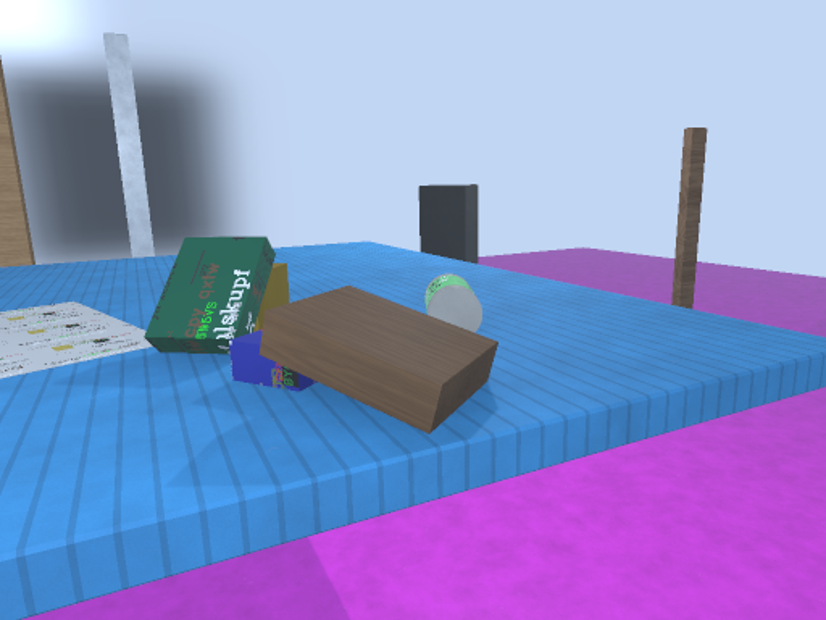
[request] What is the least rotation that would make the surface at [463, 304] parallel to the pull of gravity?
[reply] 0 deg.
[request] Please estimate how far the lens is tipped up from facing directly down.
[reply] 78 deg.
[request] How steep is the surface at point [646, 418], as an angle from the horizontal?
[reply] 90 deg.
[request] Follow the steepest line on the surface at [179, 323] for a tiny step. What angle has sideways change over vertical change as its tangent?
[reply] 46 deg.
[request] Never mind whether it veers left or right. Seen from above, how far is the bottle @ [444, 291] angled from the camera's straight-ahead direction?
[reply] 0 deg.
